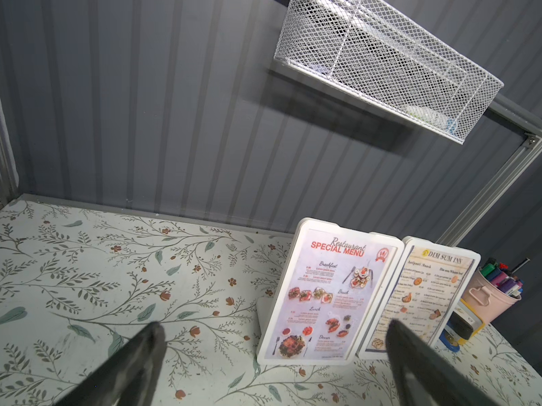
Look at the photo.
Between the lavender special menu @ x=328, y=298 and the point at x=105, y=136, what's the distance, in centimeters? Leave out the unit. 46.6
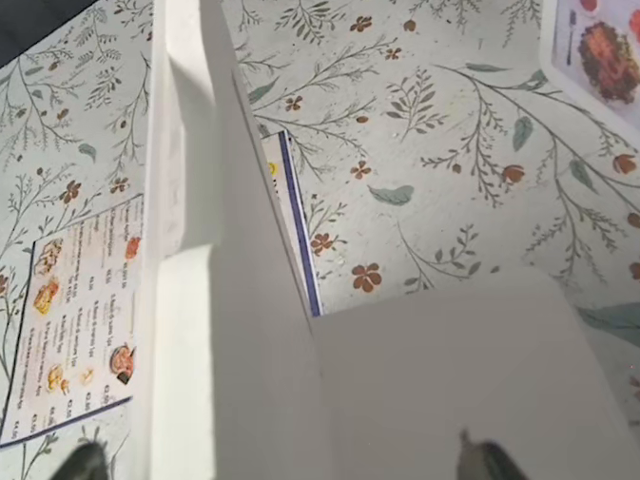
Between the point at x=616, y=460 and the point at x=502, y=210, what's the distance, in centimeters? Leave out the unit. 11.7
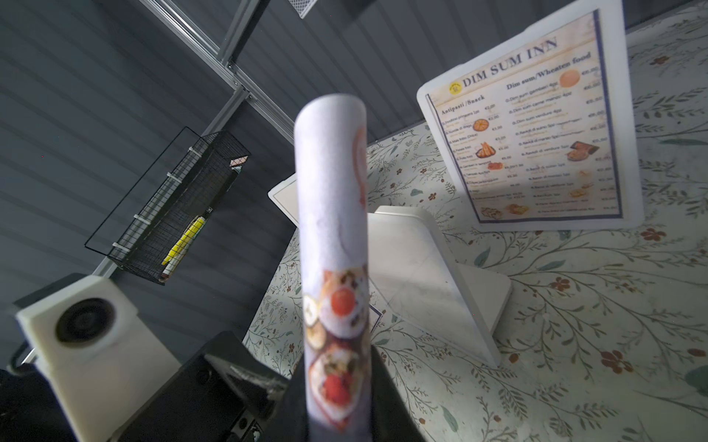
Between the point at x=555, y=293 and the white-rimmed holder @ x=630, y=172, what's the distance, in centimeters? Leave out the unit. 13.2
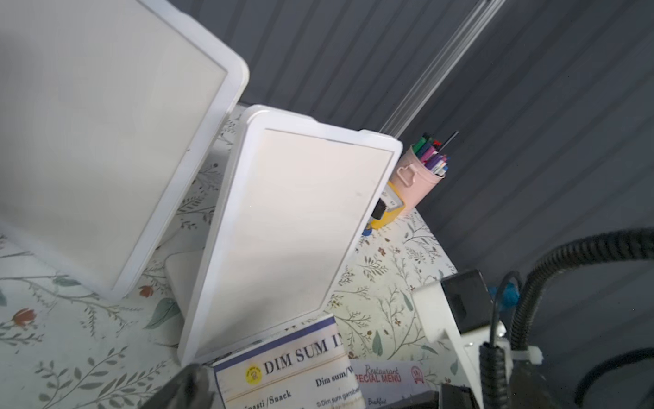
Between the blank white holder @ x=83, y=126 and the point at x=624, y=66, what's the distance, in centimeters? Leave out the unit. 76.0
